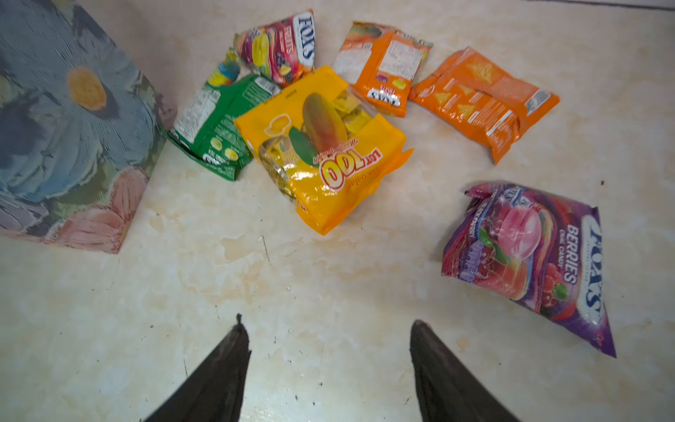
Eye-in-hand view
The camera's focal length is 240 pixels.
Sweeping the orange crisp packet at (x=380, y=57) away from the teal packet at (x=205, y=134) means moving it which way in the image, left or right? Answer in JSON.
=> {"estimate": "right"}
To crop the teal packet at (x=205, y=134) out of the photo while keeping the orange crisp packet at (x=380, y=57), which edge should you trim from: top or bottom? Answer in JSON.
=> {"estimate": "bottom"}
Which would a vertical shutter slit moving right-to-left across the frame expose last, the teal packet at (x=205, y=134) or the orange crisp packet at (x=380, y=57)? Answer in JSON.
=> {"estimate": "the teal packet"}
Reading the photo row by row from the top, which of the orange crisp packet at (x=380, y=57) or the teal packet at (x=205, y=134) would you reach first? Answer in JSON.
=> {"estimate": "the orange crisp packet"}
